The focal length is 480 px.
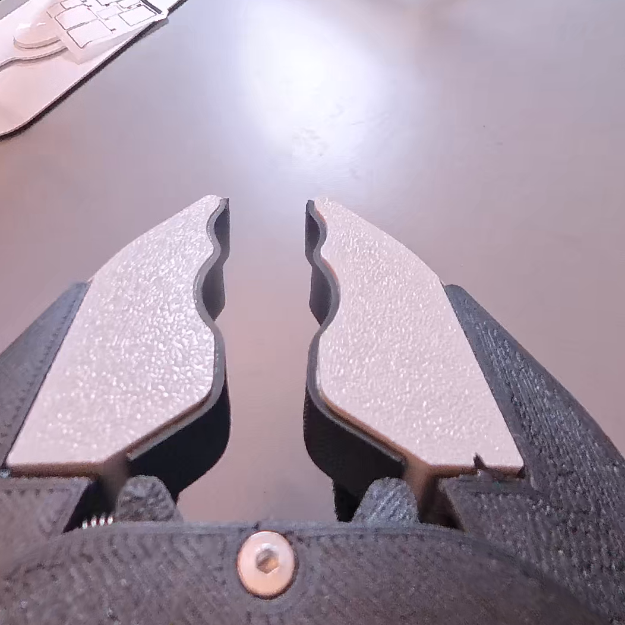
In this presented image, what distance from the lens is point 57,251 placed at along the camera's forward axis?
244 millimetres

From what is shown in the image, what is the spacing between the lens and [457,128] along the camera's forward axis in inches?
9.60

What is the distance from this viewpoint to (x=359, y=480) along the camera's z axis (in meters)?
0.077

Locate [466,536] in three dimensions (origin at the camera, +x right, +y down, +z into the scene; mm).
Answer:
(16, 24, 59)

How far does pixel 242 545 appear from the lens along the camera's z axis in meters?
0.056

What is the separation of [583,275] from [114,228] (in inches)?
8.63

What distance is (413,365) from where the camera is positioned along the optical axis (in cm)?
8.2

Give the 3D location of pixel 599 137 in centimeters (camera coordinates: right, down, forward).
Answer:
(13.4, -8.4, 22.8)

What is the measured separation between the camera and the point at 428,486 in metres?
0.069

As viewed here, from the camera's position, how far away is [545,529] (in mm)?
65

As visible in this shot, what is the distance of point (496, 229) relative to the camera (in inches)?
8.39

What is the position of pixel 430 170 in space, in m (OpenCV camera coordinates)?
(0.058, -0.071, 0.233)

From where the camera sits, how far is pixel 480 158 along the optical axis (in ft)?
0.763

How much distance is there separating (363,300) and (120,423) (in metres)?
0.047
